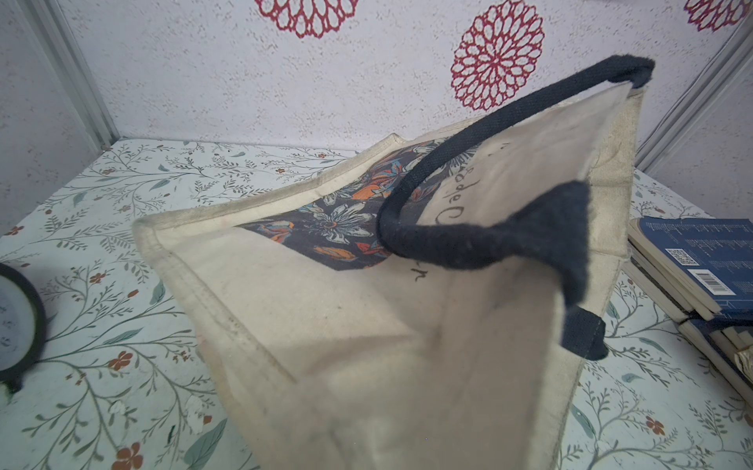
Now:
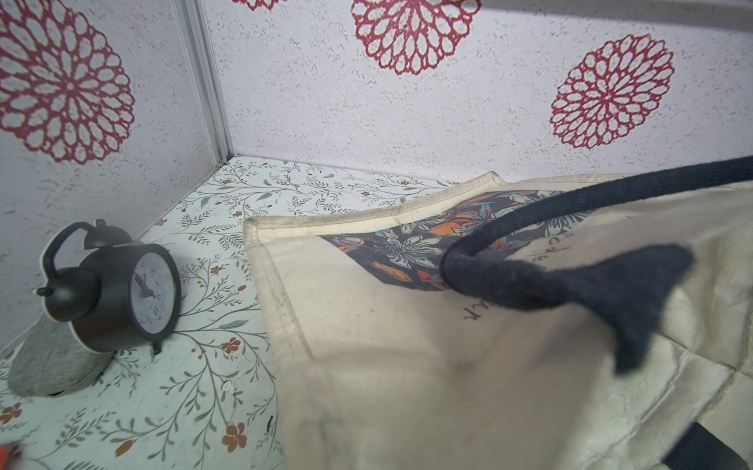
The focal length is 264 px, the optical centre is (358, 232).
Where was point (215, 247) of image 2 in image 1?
[95, 251]
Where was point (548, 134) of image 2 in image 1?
[451, 98]
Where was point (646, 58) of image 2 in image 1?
[522, 23]
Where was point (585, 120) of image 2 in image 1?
[480, 83]
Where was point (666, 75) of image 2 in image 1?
[538, 39]
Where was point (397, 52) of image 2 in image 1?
[294, 11]
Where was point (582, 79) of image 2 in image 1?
[474, 43]
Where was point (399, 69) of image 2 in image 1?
[300, 32]
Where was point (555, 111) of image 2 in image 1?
[455, 75]
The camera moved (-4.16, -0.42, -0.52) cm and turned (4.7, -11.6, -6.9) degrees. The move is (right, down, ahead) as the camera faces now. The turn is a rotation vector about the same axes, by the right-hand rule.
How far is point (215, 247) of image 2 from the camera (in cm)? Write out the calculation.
Match in image 1: (95, 251)
Lens distortion: small
Corrected for the turn = (95, 251) rotated by (-4.7, 11.6, 6.9) degrees = (182, 244)
Shift in x = 182 - 215 = -33 px
Pixels from centre = 182 - 358 = -176 px
Depth = (focal length × move right - pixels from centre × move ahead) / shift = (264 × (-4.16) - (-176) × (-0.52)) / (-33) = (-1098.24 - 91.52) / (-33) = -1189.76 / (-33) = 36.1 cm
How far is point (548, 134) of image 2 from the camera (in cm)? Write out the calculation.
Match in image 1: (451, 98)
Lens distortion: small, but non-square pixels can throw off triangulation
Depth by eye ≈ 49.9 cm
